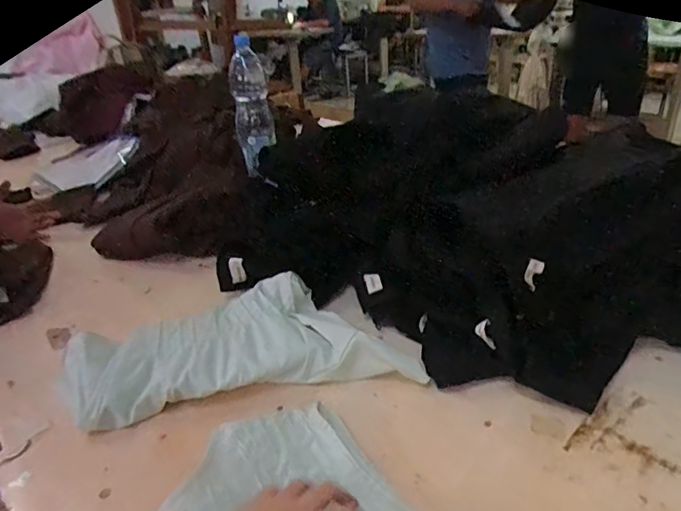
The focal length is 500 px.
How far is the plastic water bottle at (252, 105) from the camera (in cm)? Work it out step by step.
Endpoints: (238, 32), (258, 175)
Actual span ~ 33.0 cm
Apparent span = sqrt((258 - 238)**2 + (175 - 32)**2) = 144 px
Depth = focal length * actual span / apparent span = 500 * 33.0 / 144 = 114.6 cm
